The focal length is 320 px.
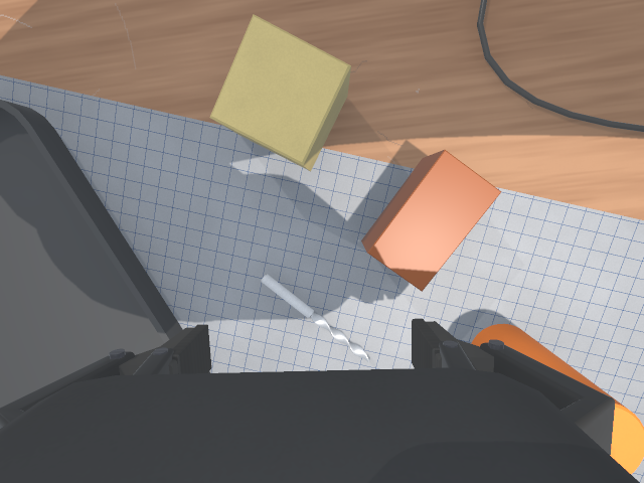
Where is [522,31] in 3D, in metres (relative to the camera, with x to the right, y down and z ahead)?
(0.104, -0.109, 0.168)

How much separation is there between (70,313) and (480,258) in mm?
248

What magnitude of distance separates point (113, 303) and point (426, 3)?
24.4 cm

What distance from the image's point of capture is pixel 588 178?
0.178m

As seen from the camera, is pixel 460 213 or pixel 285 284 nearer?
pixel 460 213

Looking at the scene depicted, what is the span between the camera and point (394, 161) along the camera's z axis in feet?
0.592

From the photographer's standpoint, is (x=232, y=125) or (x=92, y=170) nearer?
(x=232, y=125)

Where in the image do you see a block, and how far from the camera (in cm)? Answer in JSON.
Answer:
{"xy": [429, 217], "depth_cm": 14.6}

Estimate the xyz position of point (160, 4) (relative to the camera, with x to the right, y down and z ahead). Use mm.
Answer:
(-86, -127, 173)

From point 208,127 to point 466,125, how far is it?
14.2 centimetres

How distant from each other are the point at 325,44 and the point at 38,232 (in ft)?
0.649

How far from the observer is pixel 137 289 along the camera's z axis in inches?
7.15

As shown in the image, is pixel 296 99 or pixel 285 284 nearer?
pixel 296 99

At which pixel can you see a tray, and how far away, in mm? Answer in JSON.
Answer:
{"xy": [62, 266], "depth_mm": 194}

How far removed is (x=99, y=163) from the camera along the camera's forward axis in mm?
187

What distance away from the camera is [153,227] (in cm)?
19.2

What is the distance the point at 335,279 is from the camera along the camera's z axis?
0.192 m

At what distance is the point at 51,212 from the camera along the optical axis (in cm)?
19.0

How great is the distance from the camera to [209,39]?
0.175m
